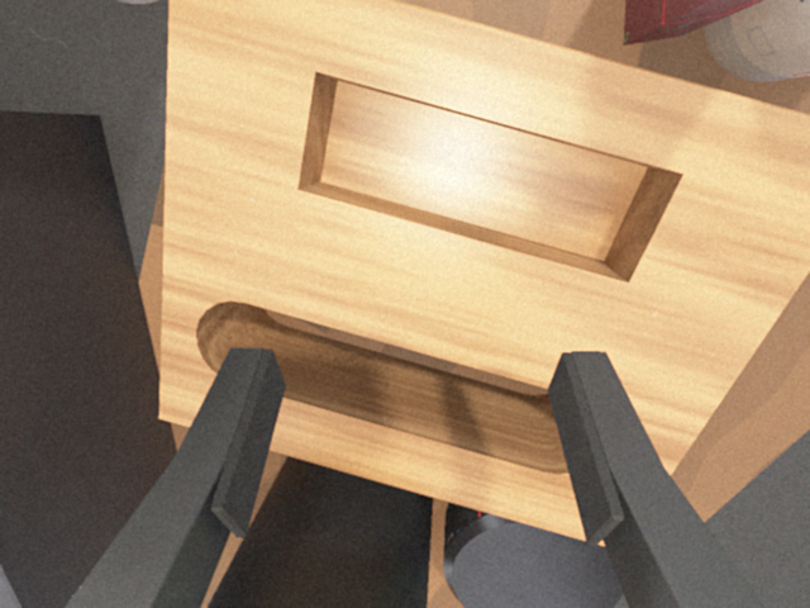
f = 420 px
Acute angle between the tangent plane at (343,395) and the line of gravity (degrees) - 0°
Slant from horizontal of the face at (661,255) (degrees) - 0°
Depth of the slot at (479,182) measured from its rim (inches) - 0.9 inches
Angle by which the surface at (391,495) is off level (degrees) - 90°
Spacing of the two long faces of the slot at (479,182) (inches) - 1.3 inches
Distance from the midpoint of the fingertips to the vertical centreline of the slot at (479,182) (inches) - 1.5 inches
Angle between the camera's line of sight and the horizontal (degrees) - 67°
